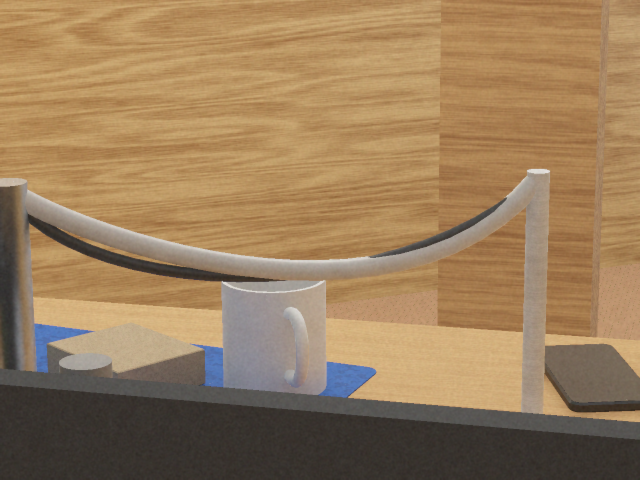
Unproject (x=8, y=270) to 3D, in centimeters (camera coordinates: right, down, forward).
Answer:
(-18.8, 1.8, 99.3)

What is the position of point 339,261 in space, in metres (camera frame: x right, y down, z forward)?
(0.012, 0.014, 1.044)

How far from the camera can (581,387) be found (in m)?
1.297

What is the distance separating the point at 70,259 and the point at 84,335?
8.375 feet

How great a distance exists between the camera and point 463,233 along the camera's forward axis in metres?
1.054

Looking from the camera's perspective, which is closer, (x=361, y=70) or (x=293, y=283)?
(x=293, y=283)

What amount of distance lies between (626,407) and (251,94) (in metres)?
2.779

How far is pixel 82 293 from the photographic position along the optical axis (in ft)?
12.840

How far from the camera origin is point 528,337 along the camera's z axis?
1.081m

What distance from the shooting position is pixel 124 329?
4.513ft

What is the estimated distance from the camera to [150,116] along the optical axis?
388.2 centimetres

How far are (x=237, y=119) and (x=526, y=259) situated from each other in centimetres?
293.8

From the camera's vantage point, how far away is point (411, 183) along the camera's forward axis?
4.206 m

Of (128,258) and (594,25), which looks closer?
(128,258)

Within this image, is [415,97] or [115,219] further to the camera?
[415,97]

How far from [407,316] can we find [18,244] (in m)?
3.121

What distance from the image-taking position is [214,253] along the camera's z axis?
102.6cm
